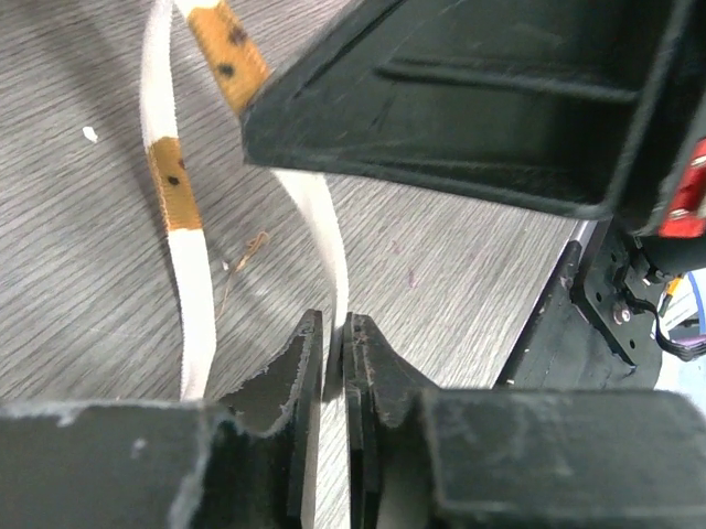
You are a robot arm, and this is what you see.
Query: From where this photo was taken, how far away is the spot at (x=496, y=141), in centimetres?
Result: The camera is 10.1 centimetres from the spot at (x=496, y=141).
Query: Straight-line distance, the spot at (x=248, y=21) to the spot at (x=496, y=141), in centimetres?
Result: Just about 15.3 centimetres.
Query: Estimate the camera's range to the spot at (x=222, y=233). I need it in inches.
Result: Looks like 6.9 inches.
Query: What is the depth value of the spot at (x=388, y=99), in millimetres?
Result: 98 millimetres, roughly.
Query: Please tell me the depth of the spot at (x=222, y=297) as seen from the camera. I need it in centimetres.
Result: It's about 16.8 centimetres away.
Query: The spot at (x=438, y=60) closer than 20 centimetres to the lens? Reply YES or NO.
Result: YES.
